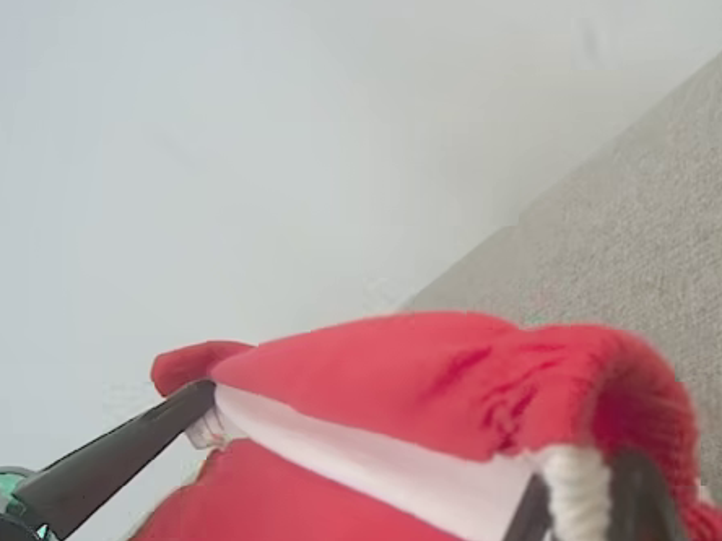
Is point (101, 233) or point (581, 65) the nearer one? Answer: point (581, 65)
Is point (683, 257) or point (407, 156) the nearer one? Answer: point (683, 257)
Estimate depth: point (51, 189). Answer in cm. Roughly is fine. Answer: 71
